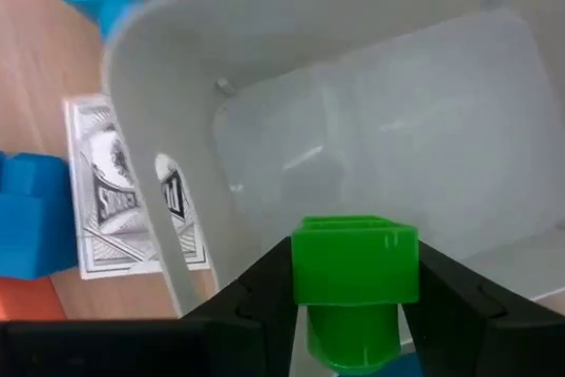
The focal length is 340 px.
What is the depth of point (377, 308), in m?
0.087
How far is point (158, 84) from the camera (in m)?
0.121
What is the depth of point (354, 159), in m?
0.178
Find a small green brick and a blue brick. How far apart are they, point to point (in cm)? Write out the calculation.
Small green brick: at (355, 260), depth: about 8.5 cm
Blue brick: at (19, 214), depth: about 15.3 cm
Offset in the image plane: about 14.5 cm
Depth offset = 15.3 - 8.5 = 6.8 cm
Distance = sqrt(offset in the image plane^2 + depth offset^2) = sqrt(14.5^2 + 6.8^2) = 16.0 cm
